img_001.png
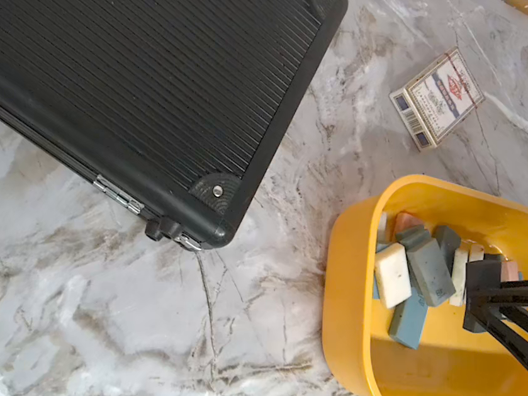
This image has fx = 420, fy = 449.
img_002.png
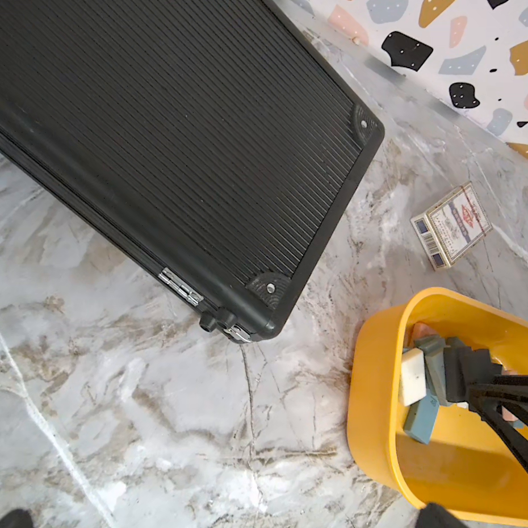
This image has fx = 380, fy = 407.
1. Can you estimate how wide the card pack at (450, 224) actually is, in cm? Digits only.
5.6
